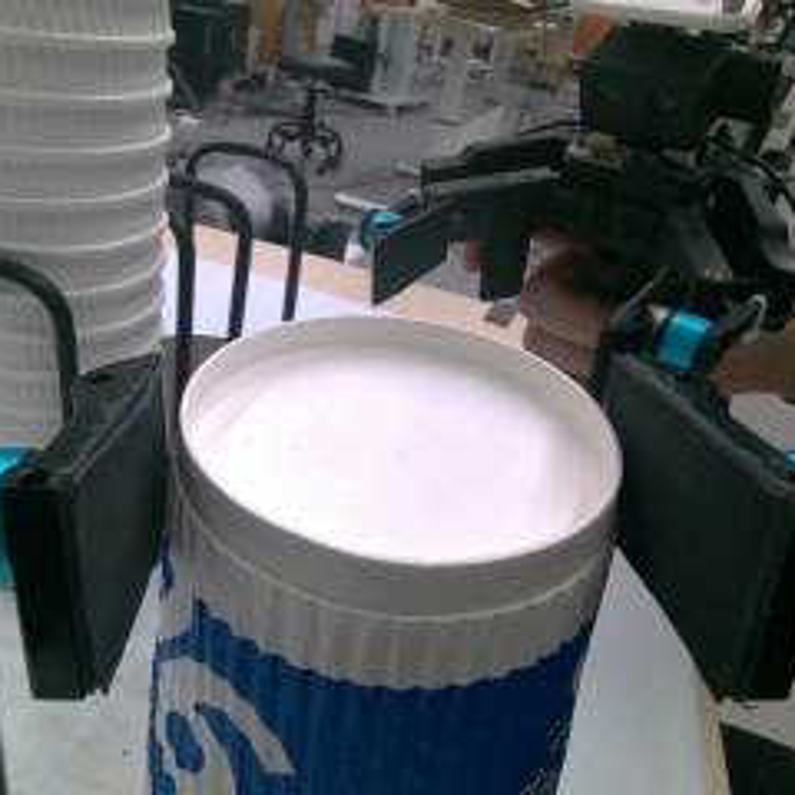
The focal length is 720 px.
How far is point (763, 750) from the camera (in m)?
0.385
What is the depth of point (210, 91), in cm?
378.8
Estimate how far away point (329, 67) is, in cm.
300.9
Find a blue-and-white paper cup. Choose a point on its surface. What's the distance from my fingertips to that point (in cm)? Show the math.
Where the fingertips would meet: pixel (387, 436), depth ≈ 11.2 cm
Blue-and-white paper cup: pixel (293, 644), depth ≈ 7.7 cm
Forward = object depth - fingertip depth = 7.7 - 11.2 = -3.5 cm
Right of the fingertips ≈ -1.3 cm
Down from the fingertips ≈ 2.0 cm
Straight-line distance = √(forward² + right² + down²) = √((-3.5)² + (-1.3)² + 2.0²) = 4.2 cm
